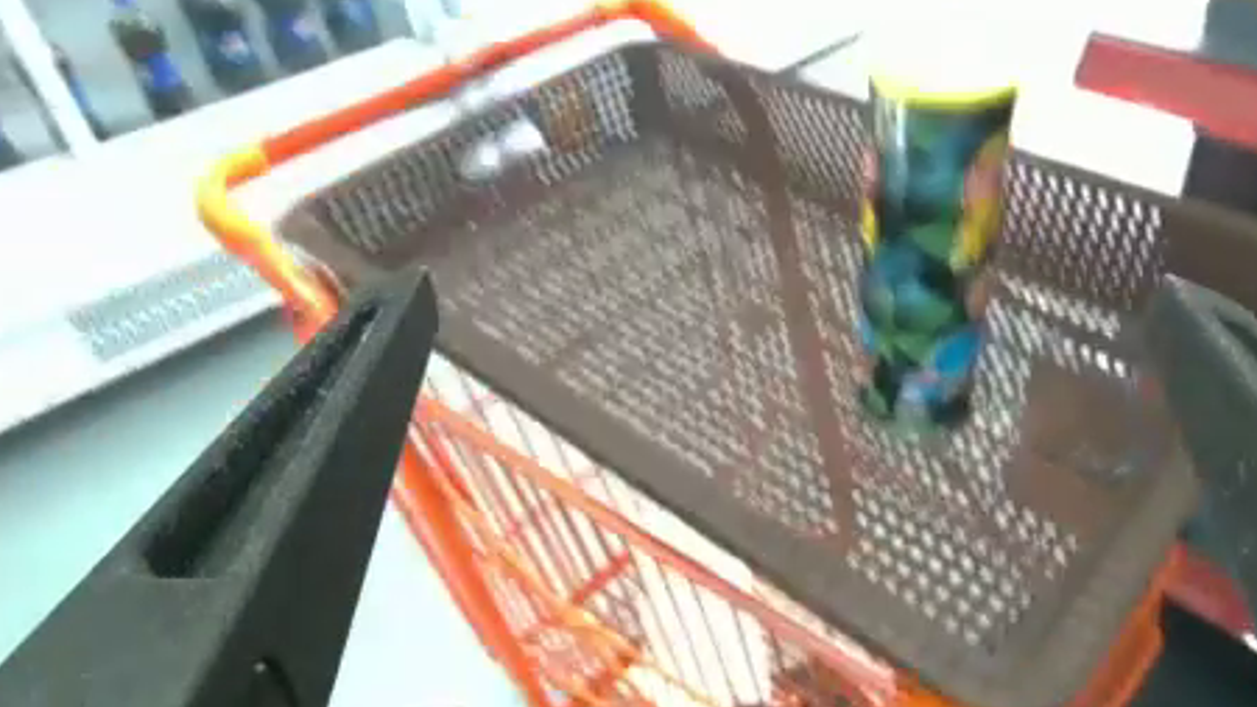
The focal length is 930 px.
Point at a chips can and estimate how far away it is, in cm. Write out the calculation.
Location: (925, 247)
Edges: (865, 251), (985, 259)
Size in the image = sqrt((985 - 865)**2 + (259 - 251)**2) = 120 px
Physical size ~ 5.6 cm
Depth = focal length * physical size / size in the image = 930 * 5.6 / 120 = 43.4 cm
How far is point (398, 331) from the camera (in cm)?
11.3
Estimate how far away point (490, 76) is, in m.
0.736
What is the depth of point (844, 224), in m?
0.653
